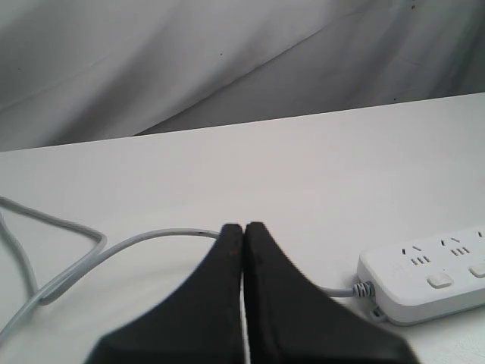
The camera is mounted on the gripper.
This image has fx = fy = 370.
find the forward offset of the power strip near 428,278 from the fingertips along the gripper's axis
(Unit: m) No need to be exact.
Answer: Estimated 0.16 meters.
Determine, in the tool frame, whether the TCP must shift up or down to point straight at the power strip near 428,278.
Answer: It's down.
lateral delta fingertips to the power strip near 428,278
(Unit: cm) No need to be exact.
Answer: Roughly 16 centimeters to the right.
